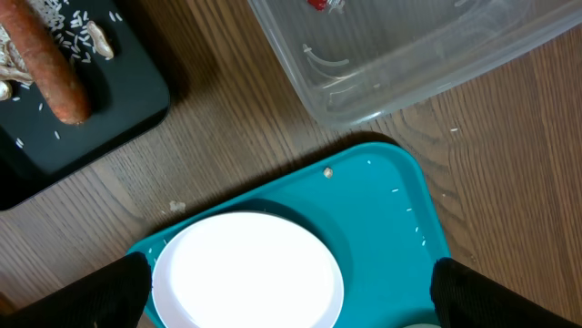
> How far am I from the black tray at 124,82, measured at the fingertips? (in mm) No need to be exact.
222mm
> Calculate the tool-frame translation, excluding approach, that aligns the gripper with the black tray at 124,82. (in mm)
137mm to the left and 27mm up
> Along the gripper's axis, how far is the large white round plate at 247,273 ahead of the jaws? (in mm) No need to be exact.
150mm
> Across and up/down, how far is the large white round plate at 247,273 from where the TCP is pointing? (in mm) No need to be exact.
45mm to the left and 159mm down
